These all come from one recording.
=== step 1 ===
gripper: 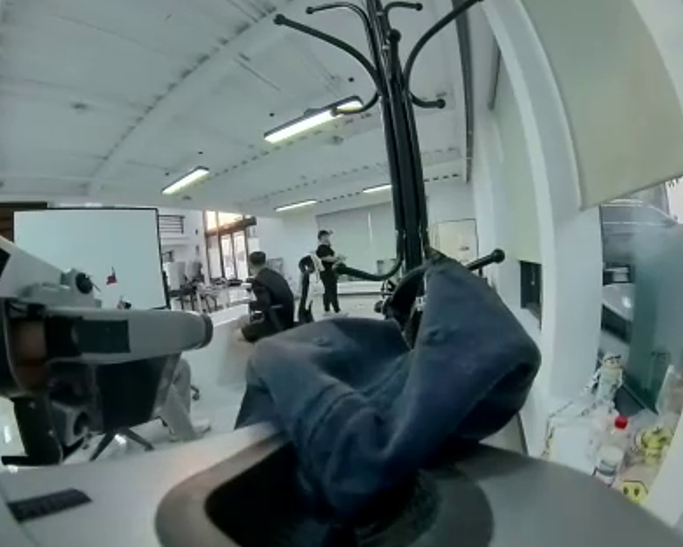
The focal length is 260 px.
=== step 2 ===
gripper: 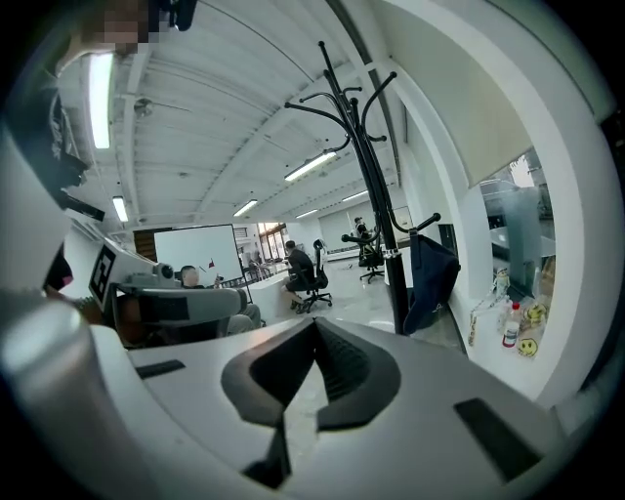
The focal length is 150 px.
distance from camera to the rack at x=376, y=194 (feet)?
1.3 ft
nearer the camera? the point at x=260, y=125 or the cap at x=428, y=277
the cap at x=428, y=277
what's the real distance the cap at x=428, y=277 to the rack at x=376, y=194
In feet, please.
0.8 ft
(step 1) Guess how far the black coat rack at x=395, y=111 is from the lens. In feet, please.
1.4 ft
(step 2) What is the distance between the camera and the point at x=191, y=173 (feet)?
7.2 ft
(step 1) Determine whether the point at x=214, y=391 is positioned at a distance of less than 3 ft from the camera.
no
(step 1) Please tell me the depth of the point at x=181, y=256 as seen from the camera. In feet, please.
12.2 ft
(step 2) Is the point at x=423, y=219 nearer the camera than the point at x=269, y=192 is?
yes
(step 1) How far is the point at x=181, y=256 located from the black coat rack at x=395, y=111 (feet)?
13.8 ft
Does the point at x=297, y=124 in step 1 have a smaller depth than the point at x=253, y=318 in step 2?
no
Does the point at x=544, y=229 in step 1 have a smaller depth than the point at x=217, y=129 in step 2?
yes
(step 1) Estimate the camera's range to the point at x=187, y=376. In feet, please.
5.1 ft
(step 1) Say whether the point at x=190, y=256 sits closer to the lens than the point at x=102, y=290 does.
no
